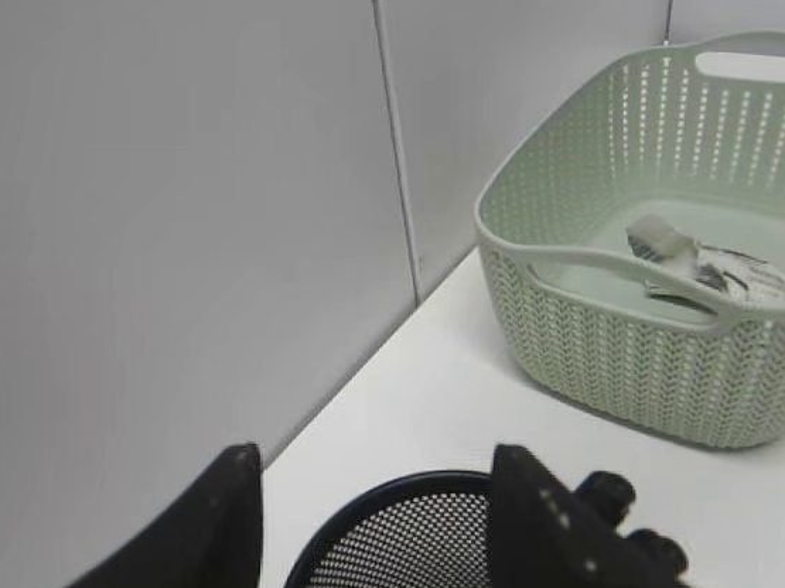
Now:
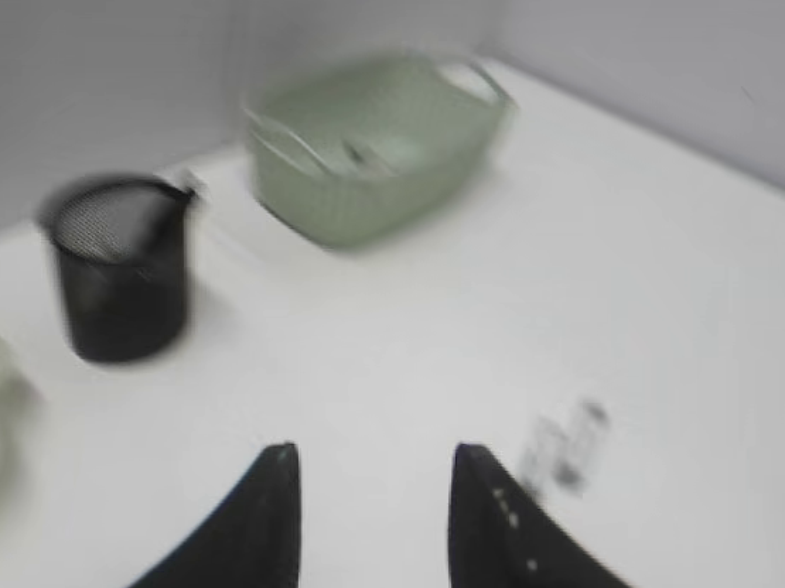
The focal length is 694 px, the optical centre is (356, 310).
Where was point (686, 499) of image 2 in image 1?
out of view
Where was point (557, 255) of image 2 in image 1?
out of view
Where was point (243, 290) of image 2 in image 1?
out of view
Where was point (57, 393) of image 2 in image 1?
out of view
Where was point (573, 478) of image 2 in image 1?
out of view
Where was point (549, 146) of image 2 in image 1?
out of view
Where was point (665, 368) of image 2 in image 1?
out of view
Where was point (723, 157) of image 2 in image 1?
out of view
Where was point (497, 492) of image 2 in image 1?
on the gripper
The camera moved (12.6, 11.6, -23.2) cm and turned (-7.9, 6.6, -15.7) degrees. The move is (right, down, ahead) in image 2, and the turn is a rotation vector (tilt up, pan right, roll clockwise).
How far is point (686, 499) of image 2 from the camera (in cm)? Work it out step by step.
In image 1: out of view, so can't triangulate
Depth by eye ≈ 40.5 cm
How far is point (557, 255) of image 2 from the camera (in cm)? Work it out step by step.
In image 1: out of view, so can't triangulate
Depth by eye ≈ 55.8 cm
